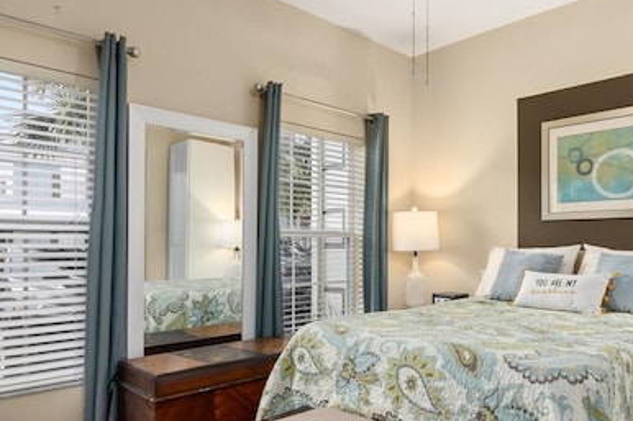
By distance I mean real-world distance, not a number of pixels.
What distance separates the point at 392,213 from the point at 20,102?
261 cm

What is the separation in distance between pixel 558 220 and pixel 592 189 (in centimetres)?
32

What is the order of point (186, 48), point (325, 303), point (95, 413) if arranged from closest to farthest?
1. point (95, 413)
2. point (186, 48)
3. point (325, 303)

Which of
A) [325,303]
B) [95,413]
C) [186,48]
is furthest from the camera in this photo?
[325,303]

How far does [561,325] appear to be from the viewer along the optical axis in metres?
2.18

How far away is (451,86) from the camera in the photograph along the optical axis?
420cm

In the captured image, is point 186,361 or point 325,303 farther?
point 325,303

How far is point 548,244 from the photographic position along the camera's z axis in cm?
340

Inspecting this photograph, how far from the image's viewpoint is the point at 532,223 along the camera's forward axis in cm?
352

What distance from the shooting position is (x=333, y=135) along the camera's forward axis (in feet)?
12.9

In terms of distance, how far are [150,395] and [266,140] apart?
5.55 ft

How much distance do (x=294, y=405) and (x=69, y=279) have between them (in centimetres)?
133

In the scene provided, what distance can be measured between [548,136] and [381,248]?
150 cm

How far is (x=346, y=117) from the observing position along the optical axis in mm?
4011

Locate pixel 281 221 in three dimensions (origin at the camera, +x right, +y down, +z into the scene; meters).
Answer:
(-0.22, 0.09, 3.55)

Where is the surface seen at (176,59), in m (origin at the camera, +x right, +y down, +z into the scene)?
(-0.78, -0.86, 3.16)

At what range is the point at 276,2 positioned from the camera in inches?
143

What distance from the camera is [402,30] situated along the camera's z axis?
4.00 m

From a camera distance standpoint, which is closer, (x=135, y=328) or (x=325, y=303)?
(x=135, y=328)

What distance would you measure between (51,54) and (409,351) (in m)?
2.27

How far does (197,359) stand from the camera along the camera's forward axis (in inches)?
106

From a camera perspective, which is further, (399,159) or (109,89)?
(399,159)

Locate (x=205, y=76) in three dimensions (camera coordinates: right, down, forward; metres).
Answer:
(-0.65, -0.80, 3.28)
